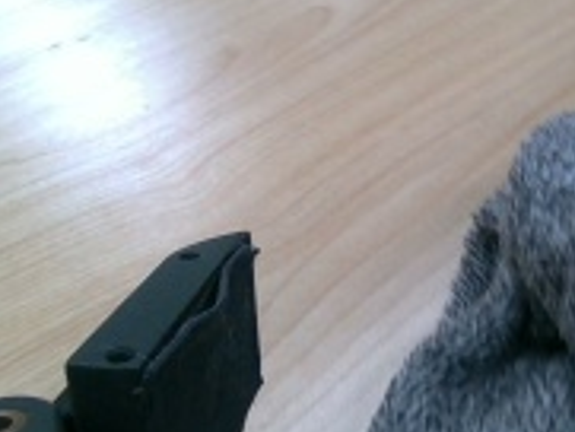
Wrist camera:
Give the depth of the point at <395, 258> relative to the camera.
19.0 cm
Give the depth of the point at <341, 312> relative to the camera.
18.1 cm
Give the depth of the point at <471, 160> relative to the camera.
21.2 cm
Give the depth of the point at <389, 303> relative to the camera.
18.1 cm
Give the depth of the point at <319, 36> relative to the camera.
26.3 cm
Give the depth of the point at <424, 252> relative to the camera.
19.1 cm
